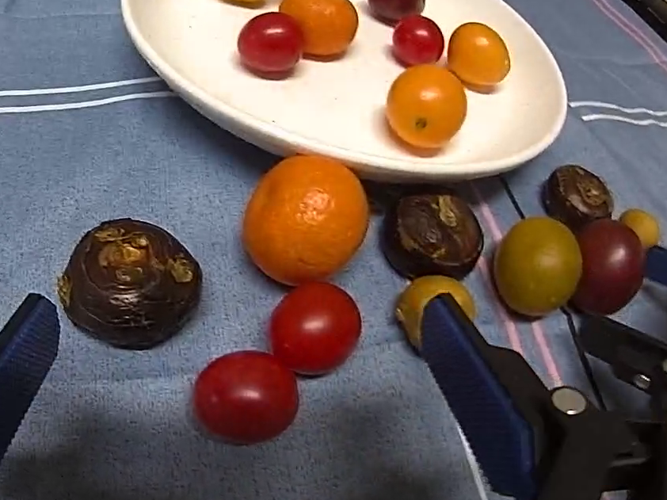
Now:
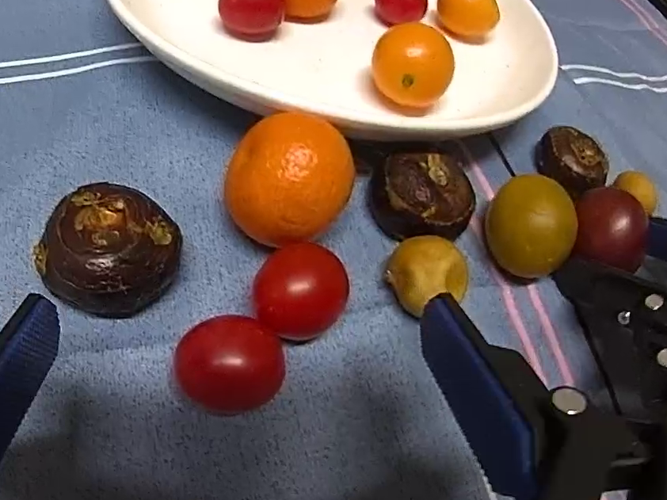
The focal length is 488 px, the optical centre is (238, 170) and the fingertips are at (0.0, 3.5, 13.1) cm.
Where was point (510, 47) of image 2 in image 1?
[520, 89]
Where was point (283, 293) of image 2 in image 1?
[299, 330]
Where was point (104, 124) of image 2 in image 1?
[126, 158]
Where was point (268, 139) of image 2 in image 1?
[287, 182]
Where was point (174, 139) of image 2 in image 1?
[194, 175]
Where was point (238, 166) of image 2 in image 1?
[257, 206]
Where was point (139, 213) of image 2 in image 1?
[162, 251]
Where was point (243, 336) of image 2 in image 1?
[259, 370]
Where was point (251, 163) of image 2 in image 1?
[270, 205]
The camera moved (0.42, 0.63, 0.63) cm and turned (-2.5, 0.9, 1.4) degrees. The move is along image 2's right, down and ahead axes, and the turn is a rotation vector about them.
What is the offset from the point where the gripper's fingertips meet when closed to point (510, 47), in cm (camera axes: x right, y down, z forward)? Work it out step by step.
Same point in image 1: (520, 89)
Lens distortion: too large to triangulate
Estimated depth ≈ 24.9 cm
Right of the camera ≈ 16.1 cm
Down from the camera ≈ -7.2 cm
Offset = (right, down, depth) − fingertips = (16.1, -7.2, 24.9) − (0.0, 3.5, 13.1) = (16.1, -10.7, 11.8) cm
Would the fingertips close on that exact spot? no
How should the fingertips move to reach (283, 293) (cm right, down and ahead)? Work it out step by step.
Same point in image 1: (299, 330)
Lens distortion: too large to triangulate
Estimated depth ≈ 13.2 cm
Right of the camera = (x − centre x) × depth / focal length = (283 − 238) × 13.2 / 488 = 1.2 cm
Down from the camera = (y − centre y) × depth / focal length = (293 − 170) × 13.2 / 488 = 3.3 cm
Offset = (right, down, depth) − fingertips = (1.2, 3.3, 13.2) − (0.0, 3.5, 13.1) = (1.2, -0.2, 0.1) cm
Would the fingertips close on that exact spot? yes
